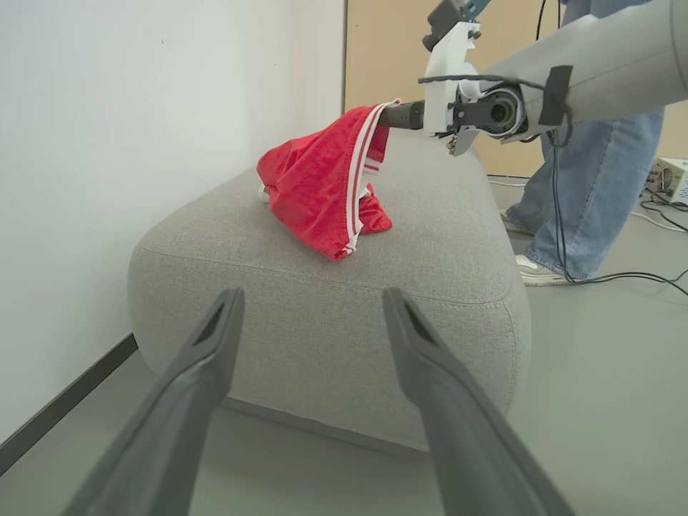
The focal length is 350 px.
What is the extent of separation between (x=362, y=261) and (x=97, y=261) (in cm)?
55.4

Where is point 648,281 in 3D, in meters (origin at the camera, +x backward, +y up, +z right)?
(-1.150, -0.075, 0.981)

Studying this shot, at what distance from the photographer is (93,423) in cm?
61.0

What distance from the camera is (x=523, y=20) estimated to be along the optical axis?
71.89 inches

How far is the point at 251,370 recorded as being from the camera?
1.611ft

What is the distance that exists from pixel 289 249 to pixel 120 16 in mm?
571

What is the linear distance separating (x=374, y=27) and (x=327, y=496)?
202.9cm

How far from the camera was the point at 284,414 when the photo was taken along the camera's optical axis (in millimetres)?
536

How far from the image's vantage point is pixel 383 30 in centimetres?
182.2

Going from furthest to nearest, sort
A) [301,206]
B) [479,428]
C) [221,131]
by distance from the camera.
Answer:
[221,131], [301,206], [479,428]

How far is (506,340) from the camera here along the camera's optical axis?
0.409 meters

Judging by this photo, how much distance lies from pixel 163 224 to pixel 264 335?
252 mm

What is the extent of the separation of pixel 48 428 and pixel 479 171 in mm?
1026

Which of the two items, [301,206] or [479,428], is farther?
[301,206]

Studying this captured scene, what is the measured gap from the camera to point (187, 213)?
1.820ft

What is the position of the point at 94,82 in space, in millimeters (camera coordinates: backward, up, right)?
(-588, 313, -442)

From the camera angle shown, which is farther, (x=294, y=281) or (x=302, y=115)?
(x=302, y=115)

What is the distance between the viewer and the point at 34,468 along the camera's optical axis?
1.712 ft

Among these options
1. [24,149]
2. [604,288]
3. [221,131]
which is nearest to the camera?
[24,149]

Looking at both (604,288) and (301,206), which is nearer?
(301,206)

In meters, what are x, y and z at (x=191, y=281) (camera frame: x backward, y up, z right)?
(-0.470, -0.032, -0.212)

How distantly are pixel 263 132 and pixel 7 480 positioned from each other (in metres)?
1.084

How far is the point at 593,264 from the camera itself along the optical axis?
102.9 centimetres
